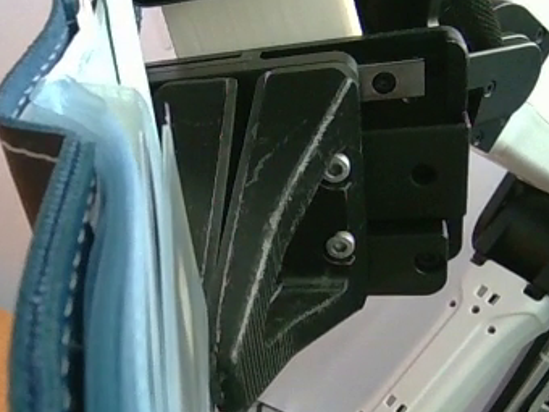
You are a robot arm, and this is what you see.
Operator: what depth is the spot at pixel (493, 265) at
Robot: It's about 484 mm away.
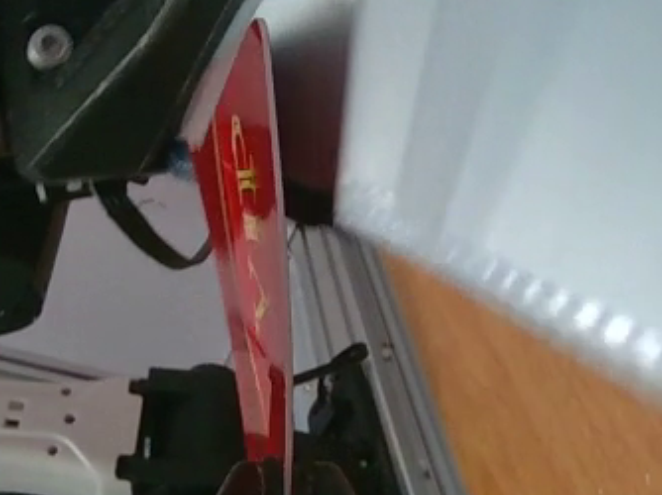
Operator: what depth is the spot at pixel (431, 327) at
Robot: It's about 480 mm away.
